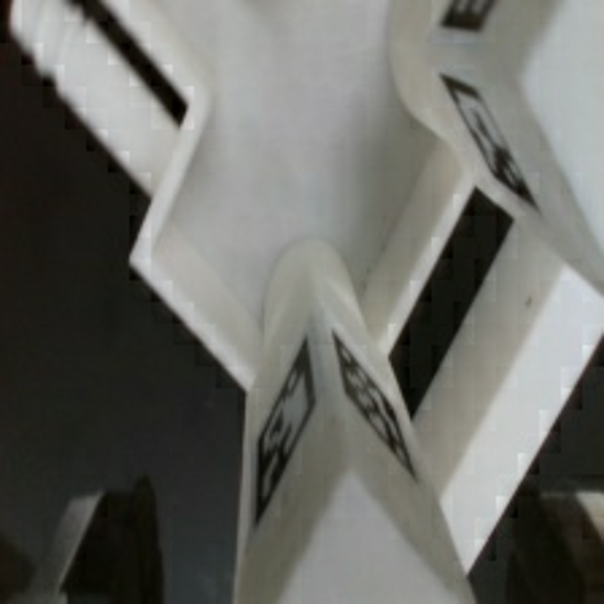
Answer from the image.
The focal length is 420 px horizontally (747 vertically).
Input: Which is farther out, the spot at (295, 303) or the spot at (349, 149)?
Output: the spot at (349, 149)
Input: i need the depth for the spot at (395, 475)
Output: 3.1 inches
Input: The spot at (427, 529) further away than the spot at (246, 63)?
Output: no
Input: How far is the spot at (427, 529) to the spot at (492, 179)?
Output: 2.1 inches
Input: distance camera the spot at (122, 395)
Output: 6.3 inches
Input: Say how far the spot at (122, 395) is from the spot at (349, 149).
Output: 3.8 inches
